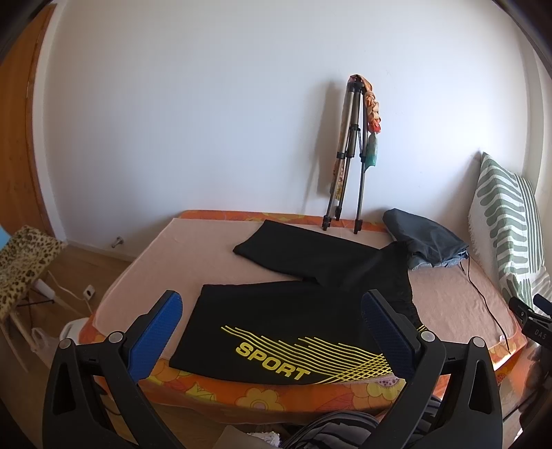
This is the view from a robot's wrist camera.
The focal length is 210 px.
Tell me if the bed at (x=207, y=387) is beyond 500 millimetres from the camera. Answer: no
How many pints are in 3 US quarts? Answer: There are 6 US pints in 3 US quarts.
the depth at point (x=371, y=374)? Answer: Estimated at 260 millimetres.
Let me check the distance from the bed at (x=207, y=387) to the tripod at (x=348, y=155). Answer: The distance is about 676 millimetres.
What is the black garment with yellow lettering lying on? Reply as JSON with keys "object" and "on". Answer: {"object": "black garment with yellow lettering", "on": "bed"}
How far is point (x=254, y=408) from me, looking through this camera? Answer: 227 millimetres or so.
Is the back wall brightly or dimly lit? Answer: The back wall is brightly lit.
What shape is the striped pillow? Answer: Roughly rectangular
